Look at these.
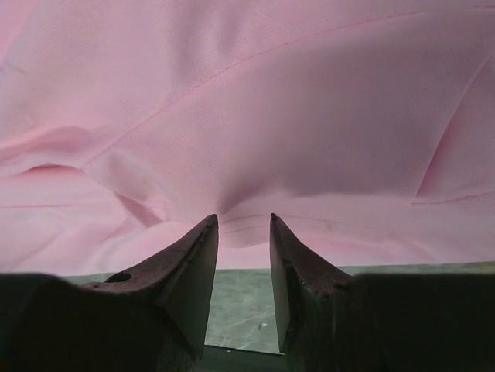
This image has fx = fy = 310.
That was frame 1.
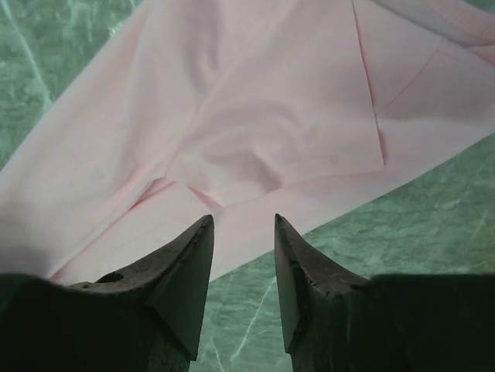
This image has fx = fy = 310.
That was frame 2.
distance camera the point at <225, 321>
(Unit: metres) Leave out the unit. 0.355
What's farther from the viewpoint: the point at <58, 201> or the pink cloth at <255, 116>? point at <58, 201>
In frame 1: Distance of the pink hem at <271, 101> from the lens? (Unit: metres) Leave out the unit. 0.137
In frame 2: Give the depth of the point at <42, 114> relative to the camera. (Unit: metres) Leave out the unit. 0.273
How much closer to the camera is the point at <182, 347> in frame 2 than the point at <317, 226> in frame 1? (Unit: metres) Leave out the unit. 0.098
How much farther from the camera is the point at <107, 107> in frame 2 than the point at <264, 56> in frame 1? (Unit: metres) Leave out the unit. 0.131
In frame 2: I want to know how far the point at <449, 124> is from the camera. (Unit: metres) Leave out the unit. 0.203
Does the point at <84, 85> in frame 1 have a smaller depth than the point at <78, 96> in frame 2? yep
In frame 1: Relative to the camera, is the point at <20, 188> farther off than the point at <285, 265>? yep
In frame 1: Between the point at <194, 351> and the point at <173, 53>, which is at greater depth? point at <173, 53>
